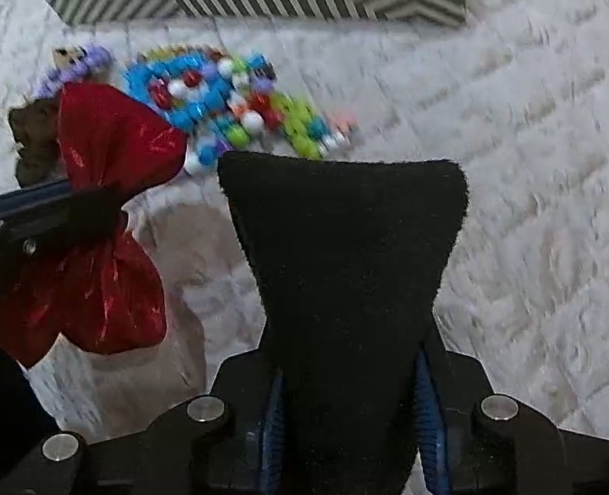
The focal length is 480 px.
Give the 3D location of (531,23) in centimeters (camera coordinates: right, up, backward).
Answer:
(11.6, 11.3, -20.9)

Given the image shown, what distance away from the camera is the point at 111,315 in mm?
164

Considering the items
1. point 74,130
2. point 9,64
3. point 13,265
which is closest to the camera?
point 13,265

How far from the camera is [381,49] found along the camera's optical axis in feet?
0.753

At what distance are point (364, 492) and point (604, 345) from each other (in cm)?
10.7

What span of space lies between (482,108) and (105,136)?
15.8 centimetres

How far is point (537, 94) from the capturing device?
7.58 inches

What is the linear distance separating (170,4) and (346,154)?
0.566 feet

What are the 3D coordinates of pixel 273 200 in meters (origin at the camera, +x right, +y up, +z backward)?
(-0.007, 0.010, -0.102)

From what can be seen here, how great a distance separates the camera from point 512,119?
0.191 metres

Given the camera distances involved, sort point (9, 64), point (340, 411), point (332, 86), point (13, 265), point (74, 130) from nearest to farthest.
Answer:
point (340, 411) < point (13, 265) < point (74, 130) < point (332, 86) < point (9, 64)

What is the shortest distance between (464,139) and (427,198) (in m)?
0.112

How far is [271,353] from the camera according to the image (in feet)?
0.321

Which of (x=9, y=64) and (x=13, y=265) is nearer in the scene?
(x=13, y=265)

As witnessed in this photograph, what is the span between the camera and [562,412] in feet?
0.474

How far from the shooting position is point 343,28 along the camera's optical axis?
0.798 ft

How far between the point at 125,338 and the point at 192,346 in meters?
0.036

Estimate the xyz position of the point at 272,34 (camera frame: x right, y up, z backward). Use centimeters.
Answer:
(-2.0, 12.1, -25.8)

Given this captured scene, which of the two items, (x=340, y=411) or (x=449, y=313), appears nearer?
(x=340, y=411)

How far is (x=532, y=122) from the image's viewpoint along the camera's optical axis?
18.8cm

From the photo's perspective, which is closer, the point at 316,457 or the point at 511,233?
the point at 316,457

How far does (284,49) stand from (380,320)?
0.655 ft

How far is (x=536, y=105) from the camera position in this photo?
190 millimetres
